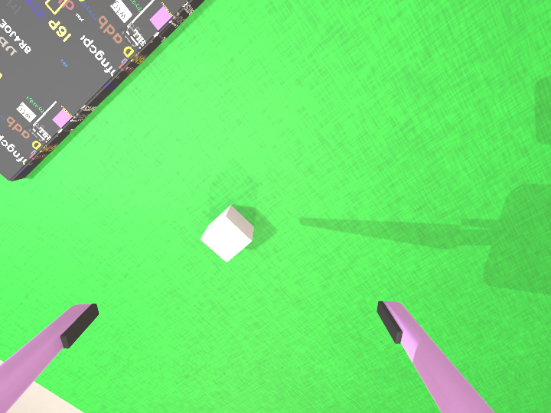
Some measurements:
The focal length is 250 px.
range to the book located at (x=69, y=66) - 15 centimetres
camera-nearest of the point at (x=327, y=9) and the point at (x=99, y=204) - the point at (x=327, y=9)
nearest pick (the point at (x=344, y=394), the cube located at (x=228, y=234)) - the cube located at (x=228, y=234)
